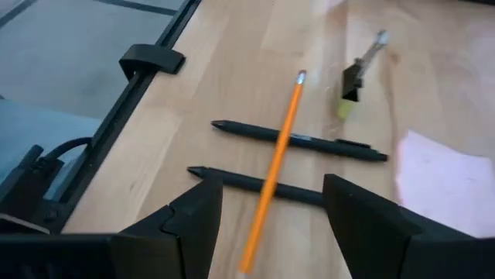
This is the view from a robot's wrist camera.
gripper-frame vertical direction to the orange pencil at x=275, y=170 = down
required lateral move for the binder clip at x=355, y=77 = right
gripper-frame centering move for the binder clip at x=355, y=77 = right: 8 centimetres / up: 3 centimetres
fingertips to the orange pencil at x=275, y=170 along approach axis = 7 centimetres
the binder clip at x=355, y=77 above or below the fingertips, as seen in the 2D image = above
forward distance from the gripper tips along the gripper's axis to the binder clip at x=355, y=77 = 11 centimetres
